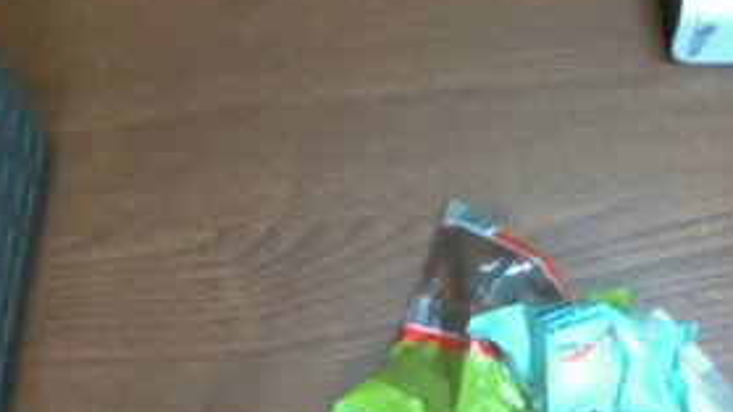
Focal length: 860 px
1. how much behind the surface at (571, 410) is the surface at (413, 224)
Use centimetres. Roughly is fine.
12 centimeters behind.
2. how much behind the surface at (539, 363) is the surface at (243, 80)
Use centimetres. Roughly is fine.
17 centimeters behind.
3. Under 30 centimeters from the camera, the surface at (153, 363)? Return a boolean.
False
